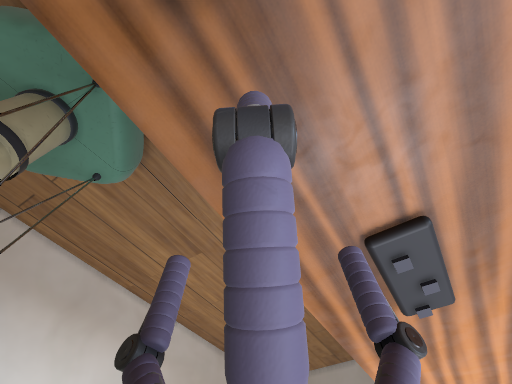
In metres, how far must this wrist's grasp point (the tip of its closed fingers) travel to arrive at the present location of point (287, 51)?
0.147

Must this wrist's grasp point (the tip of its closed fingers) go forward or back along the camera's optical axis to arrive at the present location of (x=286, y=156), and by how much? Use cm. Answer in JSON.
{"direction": "back", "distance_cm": 8.5}

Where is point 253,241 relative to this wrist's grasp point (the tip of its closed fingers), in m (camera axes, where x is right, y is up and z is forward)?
(-0.003, 0.006, -0.092)

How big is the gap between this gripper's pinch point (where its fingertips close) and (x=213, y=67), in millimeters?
145

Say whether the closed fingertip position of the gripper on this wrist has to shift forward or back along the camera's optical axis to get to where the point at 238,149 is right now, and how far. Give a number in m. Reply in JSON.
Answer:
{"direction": "back", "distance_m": 0.087}

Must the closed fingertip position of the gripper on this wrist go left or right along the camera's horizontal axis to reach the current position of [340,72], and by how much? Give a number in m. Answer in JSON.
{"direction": "right", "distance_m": 0.069}

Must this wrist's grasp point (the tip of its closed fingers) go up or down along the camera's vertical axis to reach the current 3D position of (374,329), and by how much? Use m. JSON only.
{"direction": "down", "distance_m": 0.045}

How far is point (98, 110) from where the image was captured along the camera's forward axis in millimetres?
781

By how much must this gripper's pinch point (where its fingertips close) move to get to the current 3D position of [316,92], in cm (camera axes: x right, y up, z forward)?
(5.0, 10.2, 8.7)

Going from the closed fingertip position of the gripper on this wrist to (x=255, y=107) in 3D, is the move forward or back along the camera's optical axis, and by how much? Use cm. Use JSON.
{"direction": "back", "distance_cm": 8.3}

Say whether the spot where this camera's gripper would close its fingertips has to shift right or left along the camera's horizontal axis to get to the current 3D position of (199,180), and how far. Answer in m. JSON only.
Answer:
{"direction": "left", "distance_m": 0.064}

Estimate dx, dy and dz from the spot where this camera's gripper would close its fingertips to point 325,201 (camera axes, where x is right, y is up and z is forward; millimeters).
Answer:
(77, 3, 156)

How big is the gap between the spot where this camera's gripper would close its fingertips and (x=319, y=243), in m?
0.217

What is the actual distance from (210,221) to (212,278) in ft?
1.569

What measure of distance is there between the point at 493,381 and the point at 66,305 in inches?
67.58

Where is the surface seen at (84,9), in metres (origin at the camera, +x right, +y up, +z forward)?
(-0.127, 0.136, 0.185)

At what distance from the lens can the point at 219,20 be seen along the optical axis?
0.621 ft

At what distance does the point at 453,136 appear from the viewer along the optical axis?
244 mm

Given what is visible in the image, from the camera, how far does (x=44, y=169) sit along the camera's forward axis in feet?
2.946

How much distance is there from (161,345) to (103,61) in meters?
0.216
